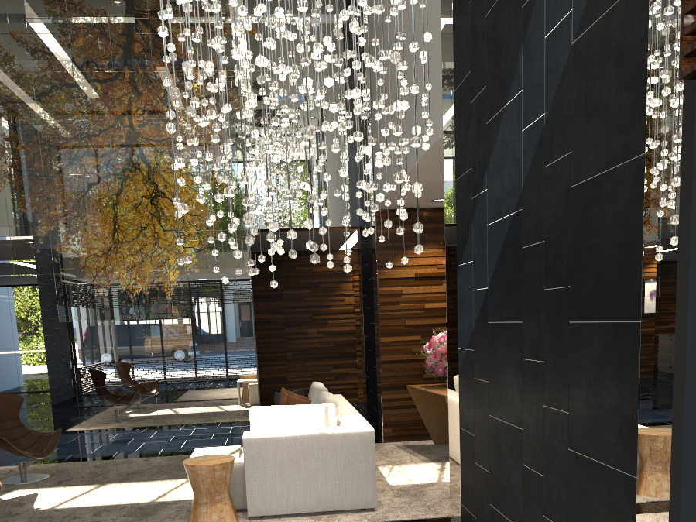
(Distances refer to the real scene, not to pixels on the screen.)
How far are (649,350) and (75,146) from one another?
7.57m

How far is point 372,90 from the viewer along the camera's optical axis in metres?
8.19

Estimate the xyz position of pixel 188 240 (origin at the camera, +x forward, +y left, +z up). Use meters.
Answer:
(8.40, 1.94, 0.23)

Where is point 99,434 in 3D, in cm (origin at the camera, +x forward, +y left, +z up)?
(892, 344, -234)

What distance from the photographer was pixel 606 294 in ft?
8.52

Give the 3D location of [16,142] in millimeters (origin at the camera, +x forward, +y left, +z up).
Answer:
(8286, 3840, 1317)

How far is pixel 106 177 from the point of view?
27.4 feet

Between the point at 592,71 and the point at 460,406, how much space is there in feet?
8.05

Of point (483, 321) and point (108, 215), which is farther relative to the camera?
point (108, 215)

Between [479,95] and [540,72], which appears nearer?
[540,72]

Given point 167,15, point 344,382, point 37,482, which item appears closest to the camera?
point 167,15

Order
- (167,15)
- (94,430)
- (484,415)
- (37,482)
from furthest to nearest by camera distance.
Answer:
(94,430) > (37,482) > (484,415) > (167,15)

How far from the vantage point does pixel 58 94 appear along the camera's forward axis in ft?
27.5

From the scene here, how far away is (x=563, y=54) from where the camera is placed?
121 inches

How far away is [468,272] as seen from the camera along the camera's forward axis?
4424 mm

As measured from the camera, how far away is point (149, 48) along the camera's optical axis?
337 inches

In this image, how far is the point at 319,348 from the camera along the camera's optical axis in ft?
40.3

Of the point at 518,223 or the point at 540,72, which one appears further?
the point at 518,223

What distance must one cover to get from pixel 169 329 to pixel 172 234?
4.87 ft

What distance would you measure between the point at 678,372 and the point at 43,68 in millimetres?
8194

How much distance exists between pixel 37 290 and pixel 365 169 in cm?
1611

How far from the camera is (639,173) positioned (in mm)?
2417

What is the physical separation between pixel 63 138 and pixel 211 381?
11.3 ft
